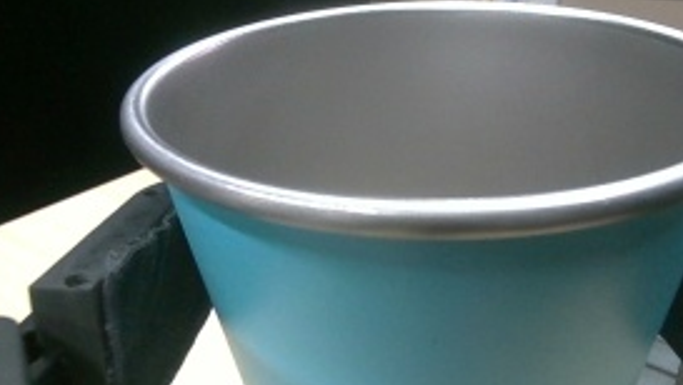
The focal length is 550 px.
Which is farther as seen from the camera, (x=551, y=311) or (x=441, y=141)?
(x=441, y=141)

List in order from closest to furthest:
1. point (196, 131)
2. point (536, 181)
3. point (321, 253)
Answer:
point (321, 253) → point (196, 131) → point (536, 181)

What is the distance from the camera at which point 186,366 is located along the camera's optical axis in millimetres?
318

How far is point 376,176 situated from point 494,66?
0.040 meters

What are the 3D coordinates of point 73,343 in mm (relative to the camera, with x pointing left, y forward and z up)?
(33, 69, -18)

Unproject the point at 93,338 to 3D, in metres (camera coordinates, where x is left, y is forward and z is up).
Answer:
(0.030, 0.068, -0.018)

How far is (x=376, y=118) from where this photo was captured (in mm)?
137

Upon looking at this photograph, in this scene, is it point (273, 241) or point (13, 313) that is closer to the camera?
point (273, 241)

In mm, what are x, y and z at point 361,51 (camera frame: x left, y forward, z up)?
(-5, 129, 34)

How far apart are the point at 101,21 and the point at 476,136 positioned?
118.6 centimetres

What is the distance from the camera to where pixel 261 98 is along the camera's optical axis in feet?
0.368

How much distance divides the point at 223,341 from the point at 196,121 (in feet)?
0.868

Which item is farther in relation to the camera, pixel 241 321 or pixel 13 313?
pixel 13 313

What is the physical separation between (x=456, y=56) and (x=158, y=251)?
84 mm

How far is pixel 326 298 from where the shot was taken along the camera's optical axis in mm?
56

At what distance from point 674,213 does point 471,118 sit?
82 millimetres

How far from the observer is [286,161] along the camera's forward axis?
12.2cm

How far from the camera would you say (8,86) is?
103.7 cm

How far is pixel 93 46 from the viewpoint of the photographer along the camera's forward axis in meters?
1.142

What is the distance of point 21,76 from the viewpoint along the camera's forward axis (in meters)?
1.050

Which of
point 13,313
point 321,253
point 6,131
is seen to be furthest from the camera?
point 6,131

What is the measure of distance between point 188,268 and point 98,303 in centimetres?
2.0

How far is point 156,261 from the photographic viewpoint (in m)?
0.078
